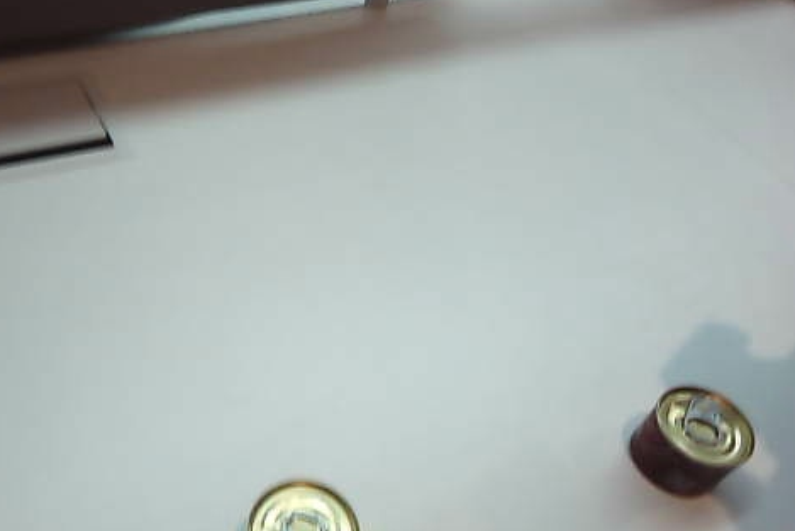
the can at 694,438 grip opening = 0.063 m
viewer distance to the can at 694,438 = 0.424 m
